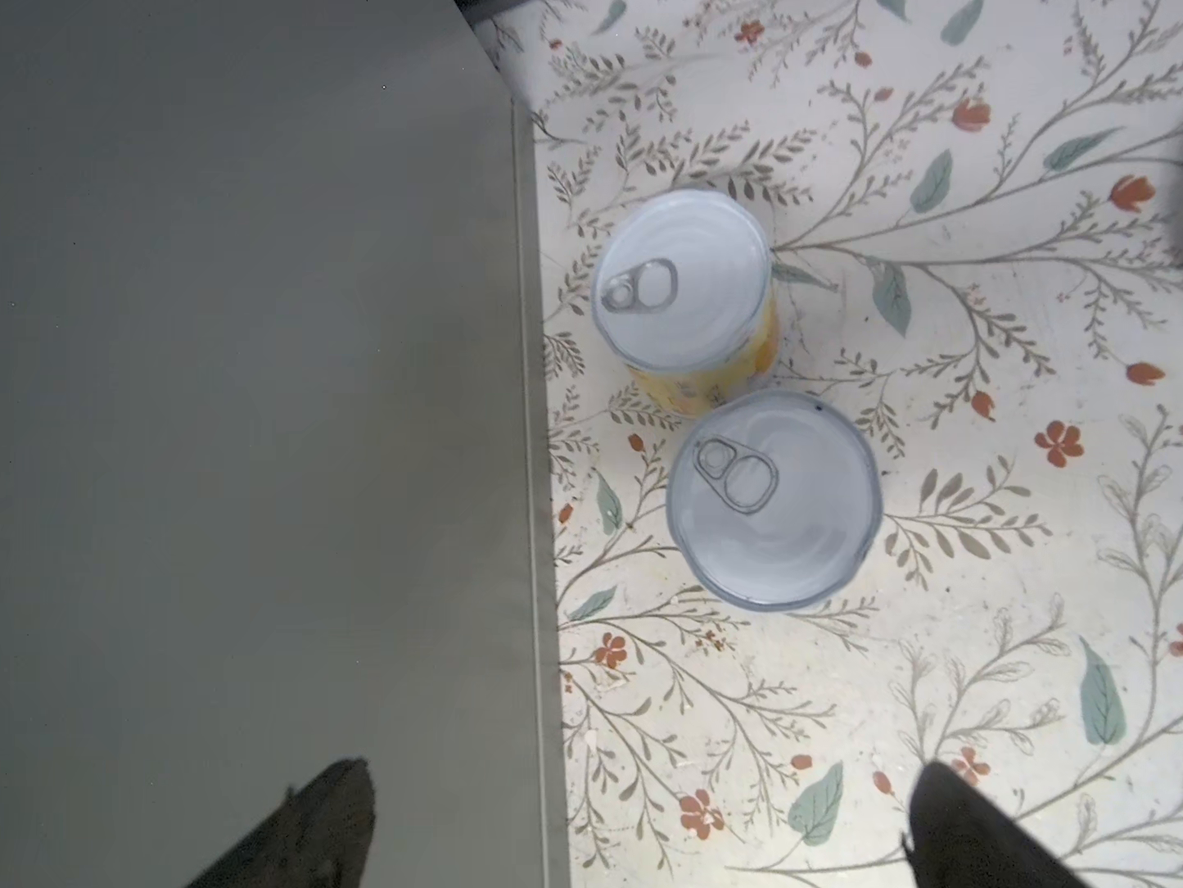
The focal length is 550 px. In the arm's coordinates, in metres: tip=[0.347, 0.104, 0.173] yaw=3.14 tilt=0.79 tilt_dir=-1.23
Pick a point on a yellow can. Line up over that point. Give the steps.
Yellow can: pixel (682, 281)
Where the gripper would land: (752, 697)
Offset right in the picture ≈ -0.011 m
Offset up in the picture ≈ 0.154 m
Picture right, in the arm's axes = (cos(yaw), sin(yaw)) = (cos(3.14), sin(3.14)) = (-1.000, 0.002)
Picture up, in the arm's axes = (-sin(yaw), cos(yaw)) = (-0.002, -1.000)
Move = offset right × picture right + offset up × picture up = -0.011 × (-1.000, 0.002) + 0.154 × (-0.002, -1.000) = (0.011, -0.154) m
Target = tip + move = (0.347, 0.104) + (0.011, -0.154) = (0.358, -0.050) m
Length of the move = √(0.011² + (-0.154)²) = 0.154 m
Lined up before the move (within 0.02 m)? 0.154 ≥ 0.02, so no
